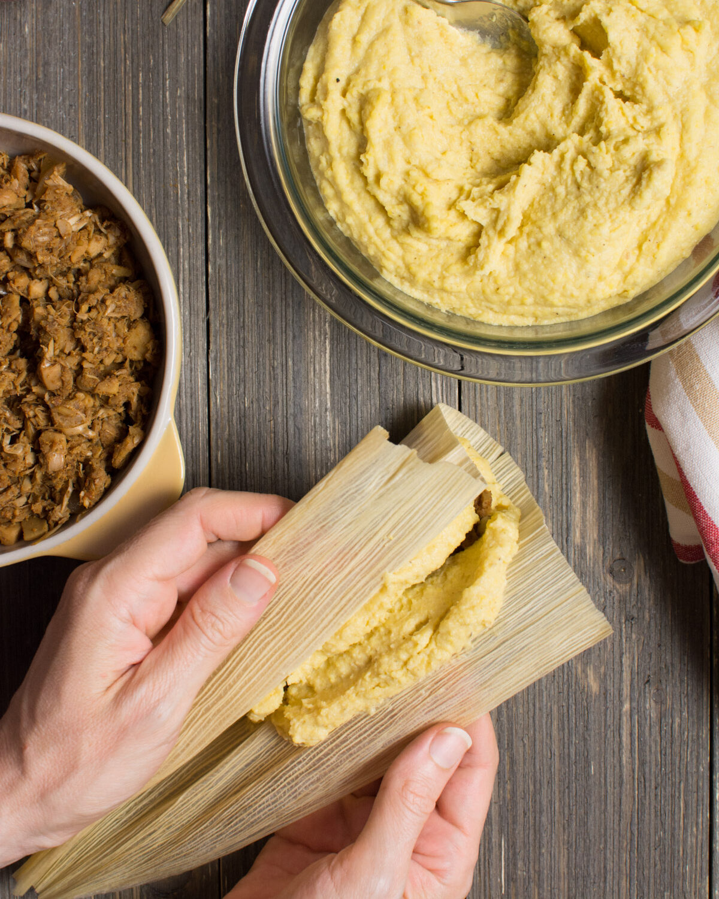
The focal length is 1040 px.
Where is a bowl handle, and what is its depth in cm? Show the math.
Location: (133, 502)
Opposite edges: (77, 557), (182, 448)
Apparent size = √((182 - 77)² + (557 - 448)²) = 151 px
True size ≈ 5.7 cm
Distance = focal length × true size / apparent size = 1040 × 5.7 / 151 = 39.3 cm
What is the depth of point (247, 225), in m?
0.415
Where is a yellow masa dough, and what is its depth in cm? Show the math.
Location: (401, 624)
Opposite edges: (285, 735), (517, 520)
Apparent size = √((517 - 285)² + (735 - 520)²) = 316 px
True size ≈ 11.6 cm
Distance = focal length × true size / apparent size = 1040 × 11.6 / 316 = 38.2 cm
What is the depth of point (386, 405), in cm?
42.2
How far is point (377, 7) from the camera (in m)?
0.353
